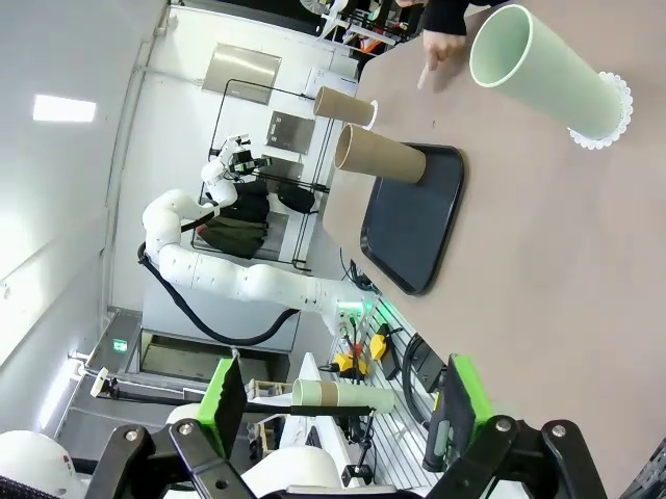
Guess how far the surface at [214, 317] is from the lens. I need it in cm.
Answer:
Approx. 441.2 cm
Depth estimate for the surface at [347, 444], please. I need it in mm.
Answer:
Approx. 986 mm
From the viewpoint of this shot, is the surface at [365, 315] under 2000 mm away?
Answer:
Yes
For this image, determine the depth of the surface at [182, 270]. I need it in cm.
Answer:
Approx. 102.1 cm
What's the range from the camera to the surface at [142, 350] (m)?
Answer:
Approx. 4.823 m
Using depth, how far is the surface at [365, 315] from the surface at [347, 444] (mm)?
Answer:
Approx. 391 mm
